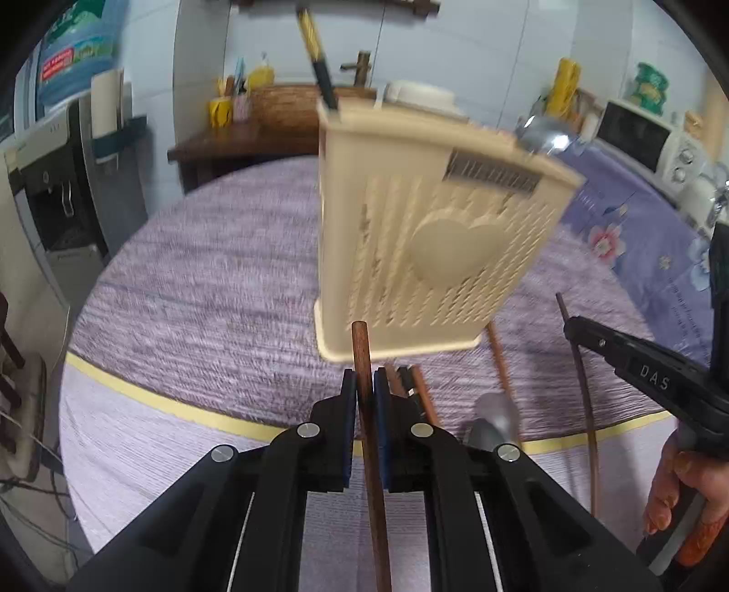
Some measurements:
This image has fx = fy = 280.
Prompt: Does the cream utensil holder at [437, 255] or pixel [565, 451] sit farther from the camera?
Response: pixel [565, 451]

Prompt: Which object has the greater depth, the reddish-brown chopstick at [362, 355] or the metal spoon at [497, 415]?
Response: metal spoon

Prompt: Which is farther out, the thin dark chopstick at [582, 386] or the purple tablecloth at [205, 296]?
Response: purple tablecloth

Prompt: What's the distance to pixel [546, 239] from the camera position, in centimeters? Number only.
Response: 13.9

